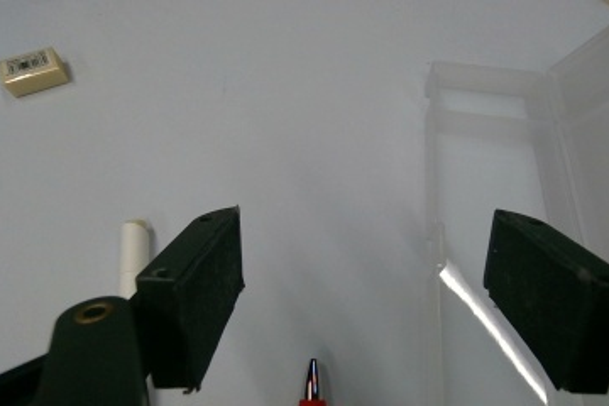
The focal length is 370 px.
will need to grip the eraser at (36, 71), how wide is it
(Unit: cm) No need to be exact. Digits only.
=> 3
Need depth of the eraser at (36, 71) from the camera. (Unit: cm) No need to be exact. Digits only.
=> 23
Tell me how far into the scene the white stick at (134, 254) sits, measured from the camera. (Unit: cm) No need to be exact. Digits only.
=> 18
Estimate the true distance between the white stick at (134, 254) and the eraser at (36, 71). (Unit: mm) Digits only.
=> 149
